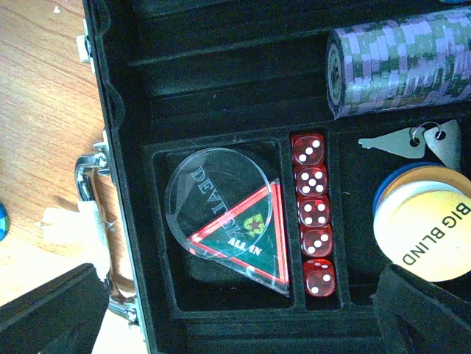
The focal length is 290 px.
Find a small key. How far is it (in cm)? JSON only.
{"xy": [398, 143], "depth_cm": 15.4}
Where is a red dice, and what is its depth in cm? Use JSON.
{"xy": [319, 273], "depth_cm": 15.6}
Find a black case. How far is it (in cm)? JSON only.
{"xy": [195, 75], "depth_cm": 15.9}
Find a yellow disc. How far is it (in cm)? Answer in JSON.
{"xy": [430, 225], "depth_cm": 13.9}
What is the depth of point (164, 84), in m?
0.16
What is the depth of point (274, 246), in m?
0.16
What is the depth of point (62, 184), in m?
0.19
